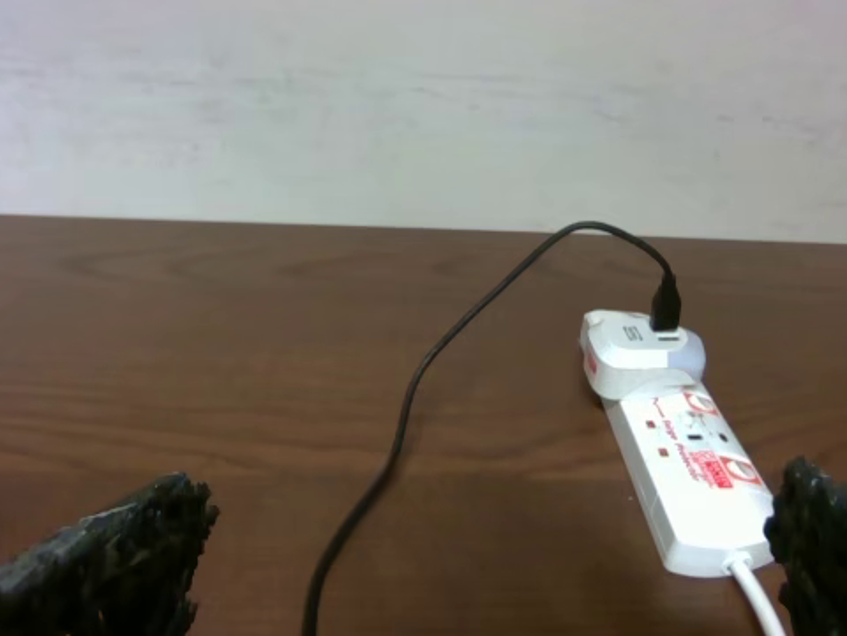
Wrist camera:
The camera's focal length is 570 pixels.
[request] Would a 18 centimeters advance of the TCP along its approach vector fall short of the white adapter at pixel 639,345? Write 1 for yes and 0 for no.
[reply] 1
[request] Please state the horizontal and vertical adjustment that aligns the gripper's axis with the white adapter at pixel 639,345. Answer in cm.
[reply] 9.7 centimeters right / 8.7 centimeters down.
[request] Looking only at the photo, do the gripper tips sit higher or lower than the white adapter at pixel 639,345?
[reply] Lower.
